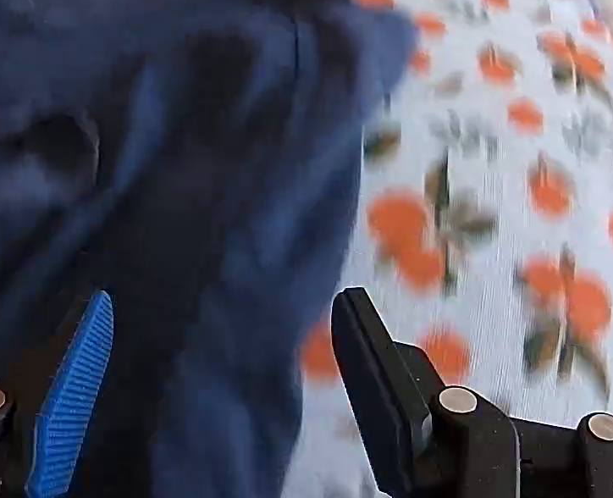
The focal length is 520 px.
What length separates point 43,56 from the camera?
254 millimetres

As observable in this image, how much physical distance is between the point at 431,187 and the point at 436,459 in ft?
0.537

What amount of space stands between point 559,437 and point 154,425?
0.356 feet

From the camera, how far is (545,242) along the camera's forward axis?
21.5 centimetres

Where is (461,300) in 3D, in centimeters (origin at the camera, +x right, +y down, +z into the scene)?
(6.0, 2.1, 19.8)

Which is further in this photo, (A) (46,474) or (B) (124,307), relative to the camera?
(B) (124,307)

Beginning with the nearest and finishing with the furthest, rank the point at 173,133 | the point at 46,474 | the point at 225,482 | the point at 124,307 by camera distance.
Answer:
the point at 46,474
the point at 225,482
the point at 124,307
the point at 173,133

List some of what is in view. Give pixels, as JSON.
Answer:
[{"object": "T-shirt", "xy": [99, 141]}]

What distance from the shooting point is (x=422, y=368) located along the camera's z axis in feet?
0.309

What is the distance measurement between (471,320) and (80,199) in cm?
15.7

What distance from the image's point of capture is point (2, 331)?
0.158 m

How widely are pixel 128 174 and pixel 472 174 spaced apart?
151 mm

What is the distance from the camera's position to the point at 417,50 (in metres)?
0.277

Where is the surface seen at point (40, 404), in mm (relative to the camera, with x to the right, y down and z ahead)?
(-42, 27, 76)

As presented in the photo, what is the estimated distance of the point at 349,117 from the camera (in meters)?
0.213

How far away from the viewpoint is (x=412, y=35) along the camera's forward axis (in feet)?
0.847

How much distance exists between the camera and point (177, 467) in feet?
0.442

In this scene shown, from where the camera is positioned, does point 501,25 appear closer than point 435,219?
No
